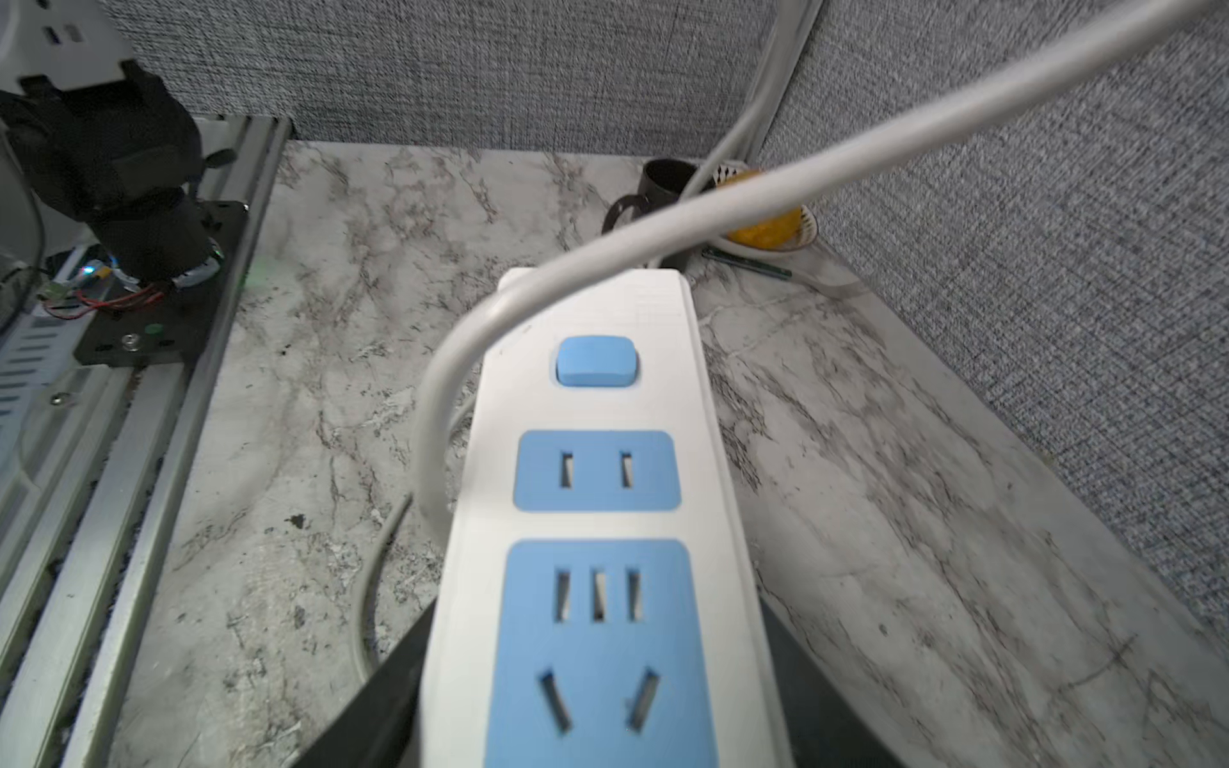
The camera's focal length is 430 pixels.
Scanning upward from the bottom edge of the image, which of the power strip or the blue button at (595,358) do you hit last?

The blue button

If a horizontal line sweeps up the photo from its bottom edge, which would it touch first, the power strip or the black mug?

The power strip

